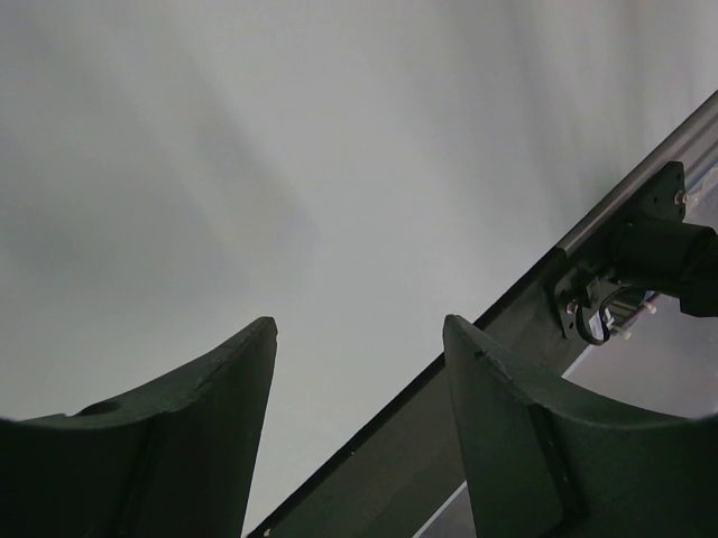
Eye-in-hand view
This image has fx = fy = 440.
**Tell me the distance from the camera to the spot at [454, 234]. [centimeters] Format: JSON**
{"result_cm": 29.9}

**depth of the spot at [628, 402]
[centimeters] Format: JSON**
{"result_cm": 50.8}

**In this picture, how far from the camera is the spot at [371, 451] (centimeters)? Format: JSON**
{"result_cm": 31.1}

**Does the spot at [223, 469] appear deeper in the image than the spot at [493, 38]? Format: JSON**
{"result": false}

**Tell which is farther away: the spot at [389, 149] or the spot at [518, 396]. Format: JSON**
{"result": "spot at [389, 149]"}

**I'm wondering how far the spot at [223, 469] is from the spot at [518, 396]. [centimeters] Format: JSON**
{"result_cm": 6.5}

**Measure the spot at [628, 402] to the spot at [389, 149], straight line. [centimeters] Format: JSON**
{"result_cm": 45.0}

